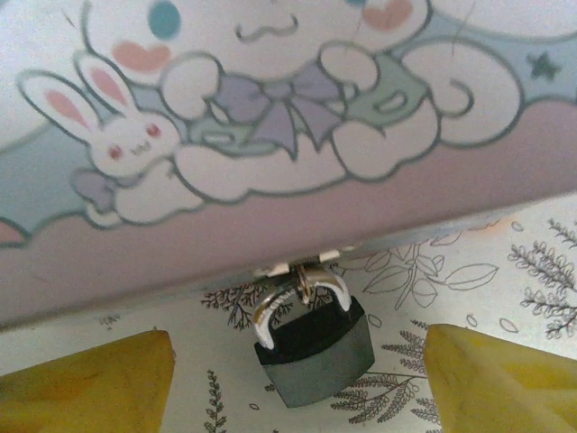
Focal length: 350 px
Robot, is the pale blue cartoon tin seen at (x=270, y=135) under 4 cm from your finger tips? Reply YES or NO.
NO.

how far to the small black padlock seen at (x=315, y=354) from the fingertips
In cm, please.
Approximately 0.9 cm.

